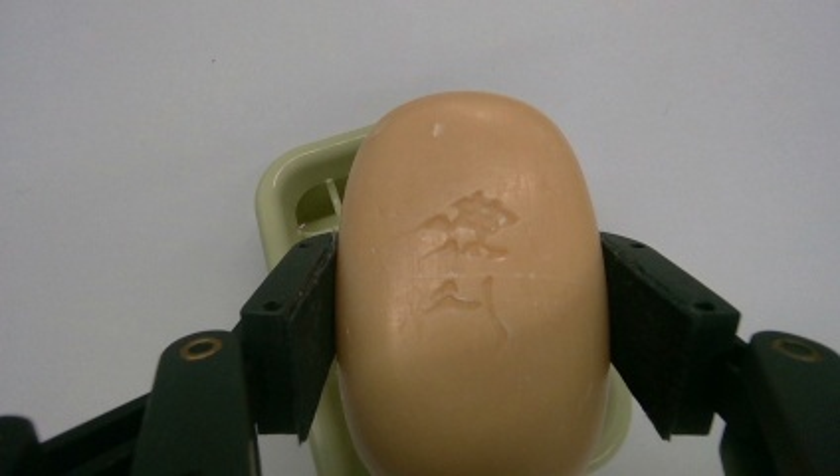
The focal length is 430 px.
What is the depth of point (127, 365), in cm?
14.9
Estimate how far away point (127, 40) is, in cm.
21.2
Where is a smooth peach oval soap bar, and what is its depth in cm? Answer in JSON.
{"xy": [474, 336], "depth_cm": 7.1}
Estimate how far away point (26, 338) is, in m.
0.154
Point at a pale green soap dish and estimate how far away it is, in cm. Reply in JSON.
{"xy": [304, 179], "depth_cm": 14.6}
